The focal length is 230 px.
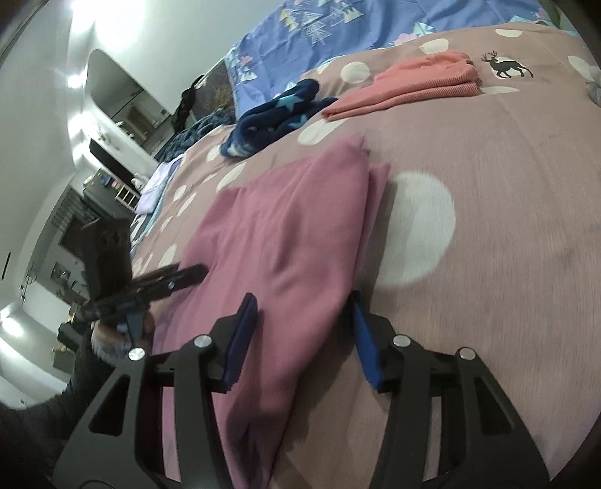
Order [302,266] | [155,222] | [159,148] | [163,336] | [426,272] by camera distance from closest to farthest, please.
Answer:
[426,272]
[302,266]
[163,336]
[155,222]
[159,148]

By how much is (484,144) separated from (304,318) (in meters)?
0.143

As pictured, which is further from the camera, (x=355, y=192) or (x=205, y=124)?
(x=205, y=124)

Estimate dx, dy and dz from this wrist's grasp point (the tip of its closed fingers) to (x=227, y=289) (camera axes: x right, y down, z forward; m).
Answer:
(-0.058, 0.004, 0.043)

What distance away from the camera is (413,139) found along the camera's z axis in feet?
0.457

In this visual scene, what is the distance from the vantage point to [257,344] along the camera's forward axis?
106 millimetres

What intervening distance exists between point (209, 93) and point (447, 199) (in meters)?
1.456

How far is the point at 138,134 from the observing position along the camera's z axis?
283.0cm

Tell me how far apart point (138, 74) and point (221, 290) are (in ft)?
7.508

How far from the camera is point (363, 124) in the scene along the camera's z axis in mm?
199

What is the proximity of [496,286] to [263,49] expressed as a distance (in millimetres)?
1194

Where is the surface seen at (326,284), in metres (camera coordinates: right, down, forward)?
(0.012, 0.022, 0.108)

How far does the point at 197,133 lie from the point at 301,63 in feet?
2.249

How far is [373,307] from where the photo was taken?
0.321 feet

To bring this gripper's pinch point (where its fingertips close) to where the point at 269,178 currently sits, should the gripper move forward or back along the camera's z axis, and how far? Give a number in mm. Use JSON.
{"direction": "forward", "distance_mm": 110}

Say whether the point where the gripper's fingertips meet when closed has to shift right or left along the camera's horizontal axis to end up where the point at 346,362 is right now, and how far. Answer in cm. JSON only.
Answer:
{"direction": "right", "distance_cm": 1.9}

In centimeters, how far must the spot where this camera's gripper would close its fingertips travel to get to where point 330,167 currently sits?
8.1

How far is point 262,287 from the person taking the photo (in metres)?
0.124

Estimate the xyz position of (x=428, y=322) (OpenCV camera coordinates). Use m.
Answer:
(0.051, 0.034, 0.077)

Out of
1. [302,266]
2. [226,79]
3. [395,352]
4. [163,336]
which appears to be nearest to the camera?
[395,352]

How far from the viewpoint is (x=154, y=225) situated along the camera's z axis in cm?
72.6

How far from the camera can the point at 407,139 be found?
144 mm

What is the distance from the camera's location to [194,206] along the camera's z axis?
1.424 ft

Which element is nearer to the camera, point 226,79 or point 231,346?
point 231,346

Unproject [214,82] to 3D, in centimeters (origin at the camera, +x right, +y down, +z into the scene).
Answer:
(-50.0, -89.5, 105.3)

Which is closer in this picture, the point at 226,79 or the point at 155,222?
the point at 155,222

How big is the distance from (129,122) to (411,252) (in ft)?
13.929
